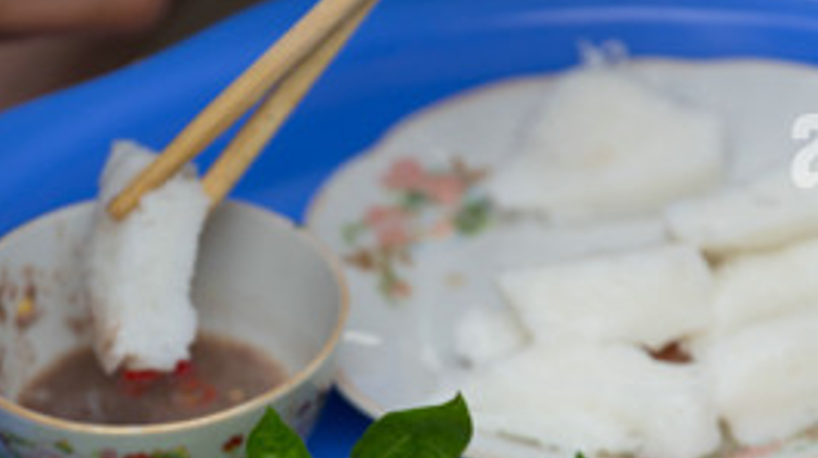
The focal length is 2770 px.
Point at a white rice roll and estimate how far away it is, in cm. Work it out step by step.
Pixel: (598, 404)
Edge pixels: (468, 385), (714, 416)
Size in the image = sqrt((714 - 468)^2 + (416 - 385)^2) = 248 px
True size ≈ 7.2 cm
Depth = focal length * true size / size in the image = 2770 * 7.2 / 248 = 80.4 cm
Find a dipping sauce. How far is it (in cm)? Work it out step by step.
Pixel: (152, 388)
Edge pixels: (19, 401), (284, 373)
Size in the image = sqrt((284 - 19)^2 + (401 - 373)^2) = 266 px
True size ≈ 7.8 cm
Depth = focal length * true size / size in the image = 2770 * 7.8 / 266 = 81.2 cm
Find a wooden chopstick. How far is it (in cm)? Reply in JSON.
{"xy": [278, 109], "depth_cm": 79.9}
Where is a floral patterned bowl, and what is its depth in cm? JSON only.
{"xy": [56, 324], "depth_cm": 82.9}
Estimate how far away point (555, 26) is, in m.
0.963
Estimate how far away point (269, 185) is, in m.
0.935
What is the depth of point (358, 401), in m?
0.812
